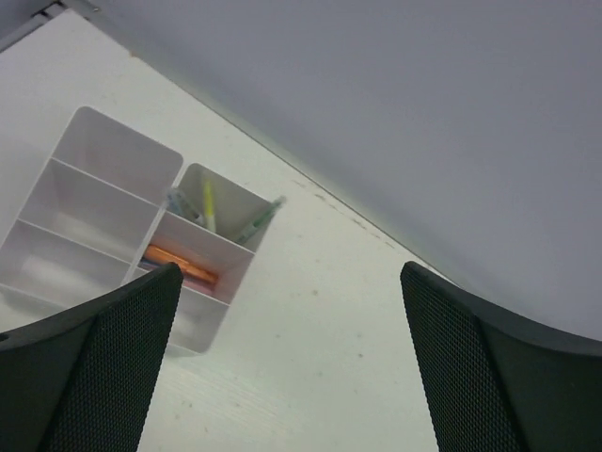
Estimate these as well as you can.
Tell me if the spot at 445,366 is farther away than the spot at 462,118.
no

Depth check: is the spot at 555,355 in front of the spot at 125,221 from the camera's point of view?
yes

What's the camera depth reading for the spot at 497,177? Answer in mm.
The depth is 501 millimeters.

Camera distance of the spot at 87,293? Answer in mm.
Maybe 368 millimeters.

